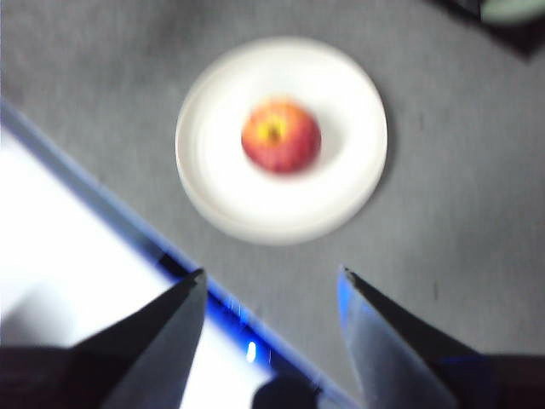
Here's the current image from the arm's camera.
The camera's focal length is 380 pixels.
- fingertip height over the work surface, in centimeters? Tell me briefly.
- The drop is 22.9 cm.
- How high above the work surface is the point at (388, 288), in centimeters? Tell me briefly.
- Its height is 0.0 cm.
